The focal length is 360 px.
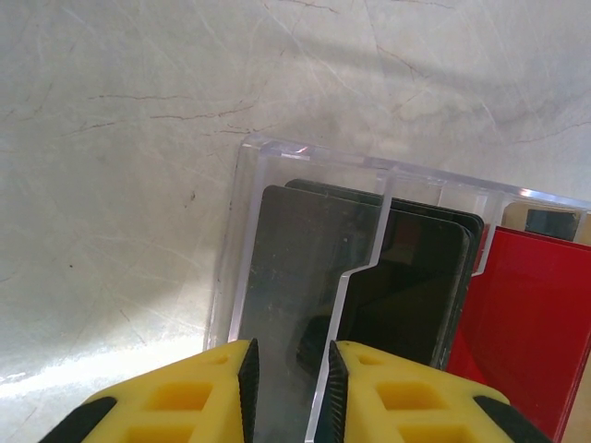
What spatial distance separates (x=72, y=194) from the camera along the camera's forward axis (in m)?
0.090

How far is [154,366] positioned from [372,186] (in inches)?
3.79

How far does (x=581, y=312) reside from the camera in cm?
9.6

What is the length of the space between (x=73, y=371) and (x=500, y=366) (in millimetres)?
125

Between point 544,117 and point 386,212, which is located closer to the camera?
point 386,212

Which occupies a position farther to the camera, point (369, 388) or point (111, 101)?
point (111, 101)

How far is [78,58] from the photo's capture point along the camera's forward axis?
0.084m

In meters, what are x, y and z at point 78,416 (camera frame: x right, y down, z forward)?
(-0.033, 0.031, 0.056)

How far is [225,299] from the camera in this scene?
4.61 inches

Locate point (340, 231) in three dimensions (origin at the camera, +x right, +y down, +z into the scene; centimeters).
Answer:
(1.4, 0.2, 10.0)

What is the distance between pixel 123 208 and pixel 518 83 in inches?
6.98

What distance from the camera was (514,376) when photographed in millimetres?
107

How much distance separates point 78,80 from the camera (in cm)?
8.5

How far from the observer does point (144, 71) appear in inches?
3.60

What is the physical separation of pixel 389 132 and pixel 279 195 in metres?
0.055

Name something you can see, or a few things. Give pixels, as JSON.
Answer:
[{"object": "clear tray", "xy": [278, 149]}]

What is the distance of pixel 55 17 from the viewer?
0.264 feet

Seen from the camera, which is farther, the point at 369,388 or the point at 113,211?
the point at 113,211
